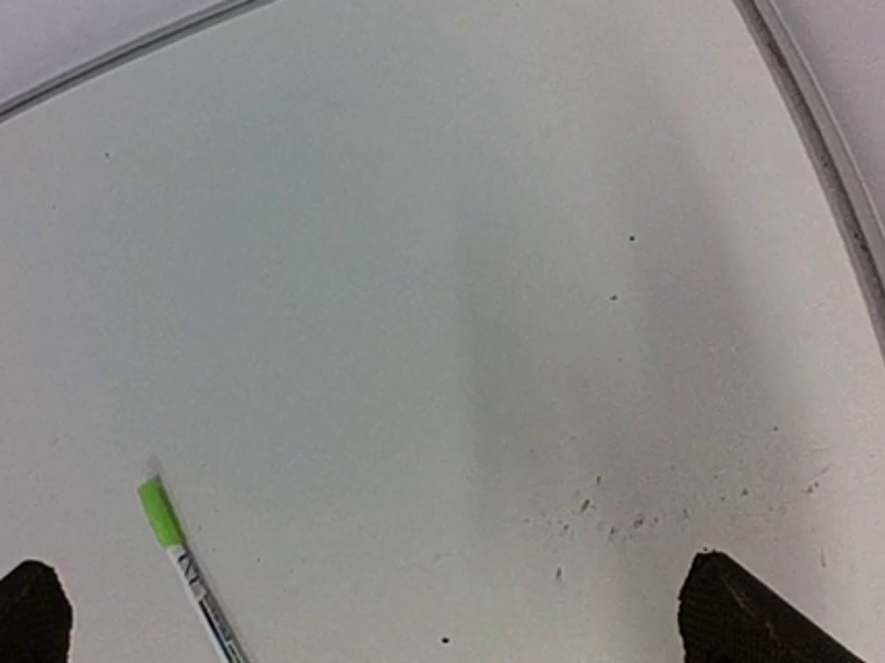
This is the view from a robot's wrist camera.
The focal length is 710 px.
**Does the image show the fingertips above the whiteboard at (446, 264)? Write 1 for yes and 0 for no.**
0

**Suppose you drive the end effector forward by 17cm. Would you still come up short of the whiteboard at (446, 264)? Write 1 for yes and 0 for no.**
1

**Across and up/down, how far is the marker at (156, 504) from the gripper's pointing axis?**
5.0in to the left; 8.5in down

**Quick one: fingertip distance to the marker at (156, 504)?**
13.0in

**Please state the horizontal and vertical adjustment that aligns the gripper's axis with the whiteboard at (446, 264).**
1.5in to the right; 3.6in down

